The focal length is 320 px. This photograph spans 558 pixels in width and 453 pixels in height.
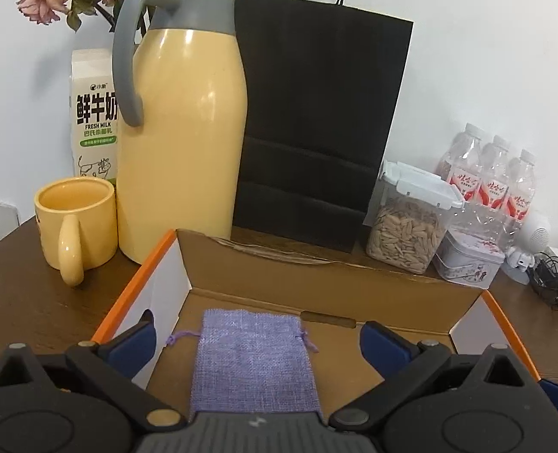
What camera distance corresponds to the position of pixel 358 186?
415 mm

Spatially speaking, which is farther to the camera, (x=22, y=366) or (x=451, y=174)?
(x=451, y=174)

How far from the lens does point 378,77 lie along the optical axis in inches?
13.79

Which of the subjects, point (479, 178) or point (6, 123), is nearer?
point (479, 178)

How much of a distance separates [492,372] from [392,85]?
1.168 feet

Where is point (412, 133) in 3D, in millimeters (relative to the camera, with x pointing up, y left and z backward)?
(155, -221, -485)

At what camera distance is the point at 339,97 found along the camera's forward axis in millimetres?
374

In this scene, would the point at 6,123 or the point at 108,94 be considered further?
the point at 6,123

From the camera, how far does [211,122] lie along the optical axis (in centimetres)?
28.6

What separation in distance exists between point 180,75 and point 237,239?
23.9cm

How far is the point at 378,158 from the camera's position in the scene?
39.4 cm

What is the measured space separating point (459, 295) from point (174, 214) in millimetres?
307

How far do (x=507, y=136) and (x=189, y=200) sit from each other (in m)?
0.534

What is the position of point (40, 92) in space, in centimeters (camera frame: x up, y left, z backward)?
(30.5, 51.1, -51.2)

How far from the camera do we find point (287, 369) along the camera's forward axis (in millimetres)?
242

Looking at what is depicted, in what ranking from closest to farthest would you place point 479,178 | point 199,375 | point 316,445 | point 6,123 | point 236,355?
point 316,445 → point 199,375 → point 236,355 → point 479,178 → point 6,123

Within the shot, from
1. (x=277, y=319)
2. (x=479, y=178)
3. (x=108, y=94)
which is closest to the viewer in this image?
(x=277, y=319)

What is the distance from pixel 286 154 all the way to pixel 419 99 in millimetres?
249

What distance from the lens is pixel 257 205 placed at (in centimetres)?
44.9

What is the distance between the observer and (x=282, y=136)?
410 millimetres

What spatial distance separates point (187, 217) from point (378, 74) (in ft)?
0.922

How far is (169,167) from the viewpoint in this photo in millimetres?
287

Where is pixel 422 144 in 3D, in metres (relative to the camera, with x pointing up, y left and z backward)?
(0.139, -0.242, -0.489)
